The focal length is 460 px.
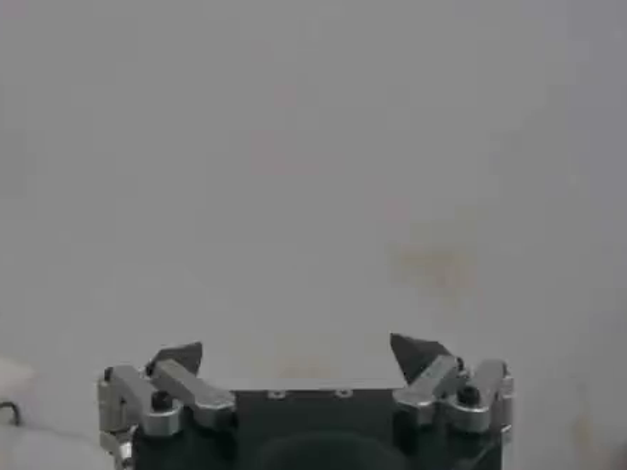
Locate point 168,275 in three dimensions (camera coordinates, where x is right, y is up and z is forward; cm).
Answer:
(-19.3, -5.4, 59.8)

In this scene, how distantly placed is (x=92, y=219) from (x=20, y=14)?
297 mm

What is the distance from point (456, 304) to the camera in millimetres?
615

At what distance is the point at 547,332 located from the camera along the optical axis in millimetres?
620

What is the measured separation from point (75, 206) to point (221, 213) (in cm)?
19.8

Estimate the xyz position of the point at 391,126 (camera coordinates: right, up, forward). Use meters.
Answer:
(0.102, 0.143, 0.616)

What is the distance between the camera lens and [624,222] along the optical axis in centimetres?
63.0

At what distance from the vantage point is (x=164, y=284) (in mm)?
598

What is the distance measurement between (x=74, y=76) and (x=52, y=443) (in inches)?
18.97

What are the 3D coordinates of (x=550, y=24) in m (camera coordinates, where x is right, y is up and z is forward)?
(0.311, 0.277, 0.630)

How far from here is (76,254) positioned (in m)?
0.60

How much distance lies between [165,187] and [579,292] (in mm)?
560

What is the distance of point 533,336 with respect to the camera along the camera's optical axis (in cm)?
61.9

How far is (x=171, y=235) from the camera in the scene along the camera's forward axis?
59.9cm

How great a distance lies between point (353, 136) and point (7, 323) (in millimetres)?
532

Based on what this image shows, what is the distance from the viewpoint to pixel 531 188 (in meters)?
0.62

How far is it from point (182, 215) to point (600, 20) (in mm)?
609

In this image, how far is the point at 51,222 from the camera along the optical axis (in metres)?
0.59
